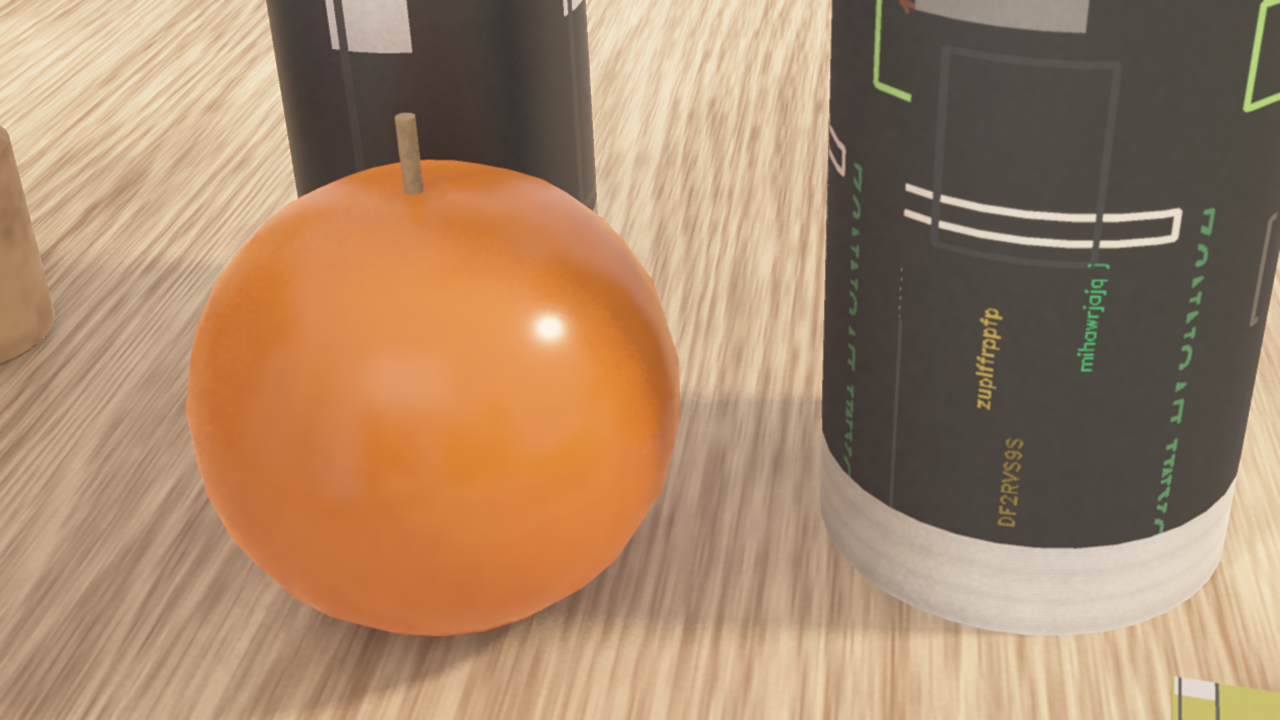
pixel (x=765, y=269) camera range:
12.4 in.
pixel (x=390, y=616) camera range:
8.0 in.
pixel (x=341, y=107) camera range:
9.8 in.
